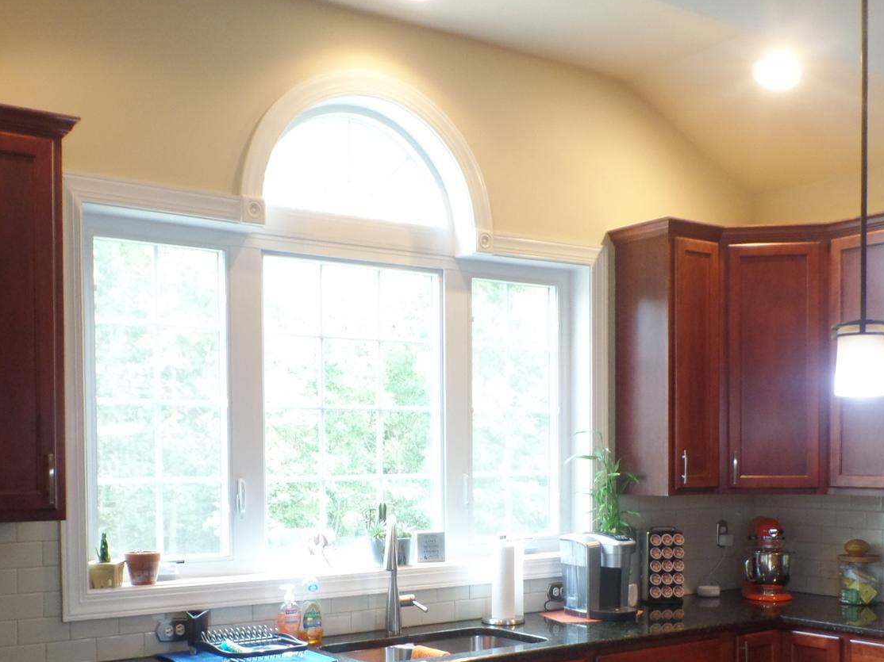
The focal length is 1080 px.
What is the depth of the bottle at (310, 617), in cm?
366.7
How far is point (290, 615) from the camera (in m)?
3.61
